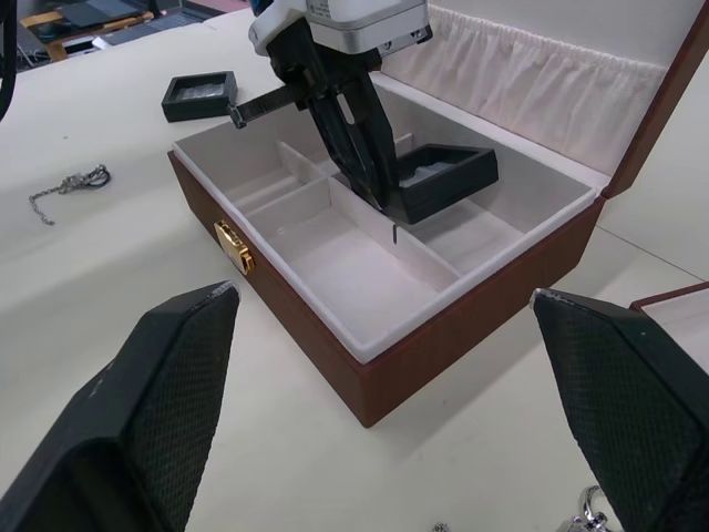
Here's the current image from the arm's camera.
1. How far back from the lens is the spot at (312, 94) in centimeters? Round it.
24 centimeters
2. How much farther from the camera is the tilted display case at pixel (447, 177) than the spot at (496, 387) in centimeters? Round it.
3 centimeters
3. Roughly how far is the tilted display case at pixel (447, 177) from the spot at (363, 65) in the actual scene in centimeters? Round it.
8 centimeters
